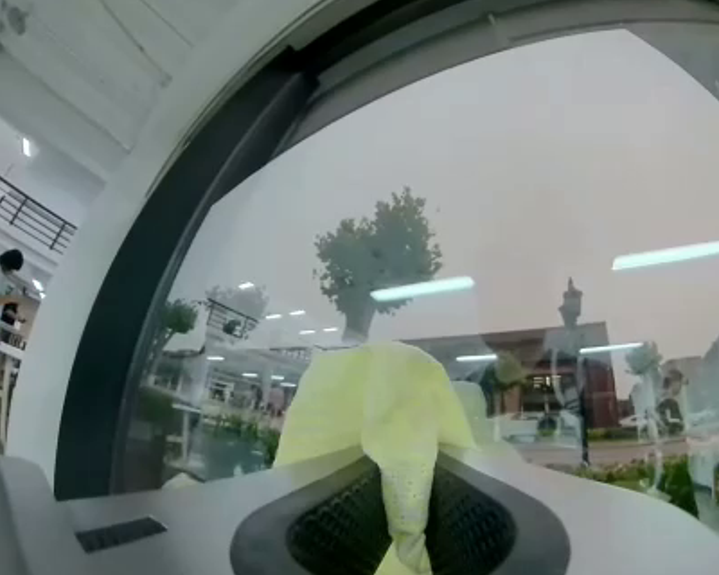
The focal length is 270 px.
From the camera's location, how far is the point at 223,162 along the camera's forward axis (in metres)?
0.761

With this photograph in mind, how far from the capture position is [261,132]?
88.5 centimetres

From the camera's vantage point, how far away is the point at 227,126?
2.546 ft

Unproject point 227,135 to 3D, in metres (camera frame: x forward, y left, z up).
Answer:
(0.775, 0.421, 0.466)

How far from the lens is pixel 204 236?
65.6 centimetres

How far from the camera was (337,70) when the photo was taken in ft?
3.453

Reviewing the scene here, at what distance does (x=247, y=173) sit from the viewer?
82.6cm

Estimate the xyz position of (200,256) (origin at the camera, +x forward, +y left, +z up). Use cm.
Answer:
(62.4, 37.9, 7.6)

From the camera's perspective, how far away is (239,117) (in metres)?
0.816

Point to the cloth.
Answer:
(369, 406)

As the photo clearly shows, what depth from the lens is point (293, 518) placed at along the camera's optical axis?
0.203 feet
